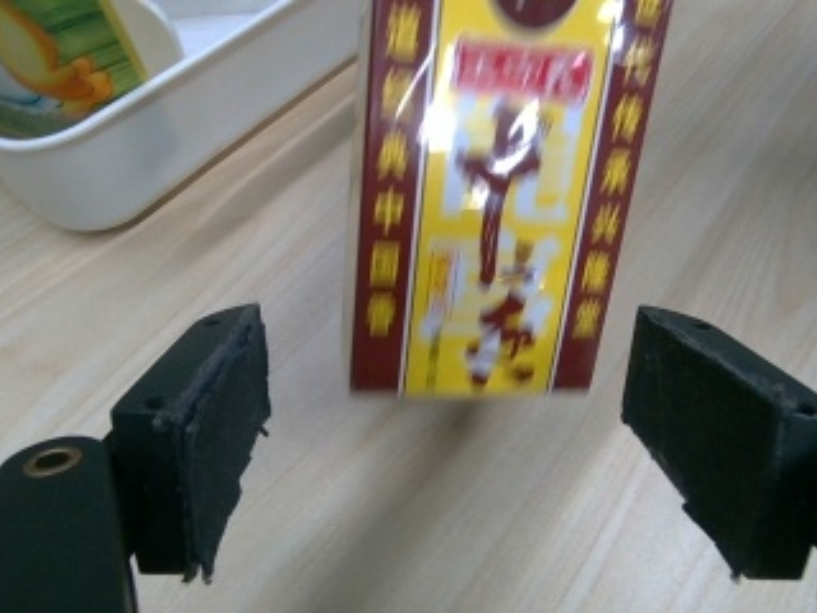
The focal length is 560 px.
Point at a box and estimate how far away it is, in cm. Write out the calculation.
Location: (509, 83)
Endpoints: (356, 189), (629, 201)
Apparent size = sqrt((629 - 356)^2 + (201 - 189)^2) = 273 px
True size: about 6.0 cm
Distance from the camera = focal length * true size / apparent size = 560 * 6.0 / 273 = 12.3 cm
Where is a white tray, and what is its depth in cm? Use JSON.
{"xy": [93, 172], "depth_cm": 16.6}
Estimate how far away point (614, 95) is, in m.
0.12
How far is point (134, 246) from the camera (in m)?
0.19
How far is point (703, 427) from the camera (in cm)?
8.2
